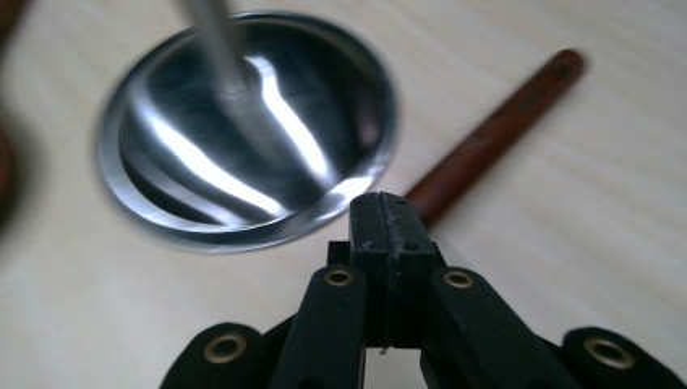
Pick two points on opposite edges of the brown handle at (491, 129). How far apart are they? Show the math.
Real size ≈ 1.5 cm
Opposite edges: (483, 121), (507, 145)
Size in the image = √((507 - 483)² + (145 - 121)²) = 34 px
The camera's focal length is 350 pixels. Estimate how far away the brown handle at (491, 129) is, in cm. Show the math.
Distance = focal length × real size / size in the image = 350 × 1.5 / 34 = 15.4 cm
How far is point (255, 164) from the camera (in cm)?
15.6
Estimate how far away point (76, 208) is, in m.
0.155
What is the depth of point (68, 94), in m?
0.186
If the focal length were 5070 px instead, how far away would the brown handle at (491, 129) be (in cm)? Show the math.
Distance = focal length × real size / size in the image = 5070 × 1.5 / 34 = 223.7 cm
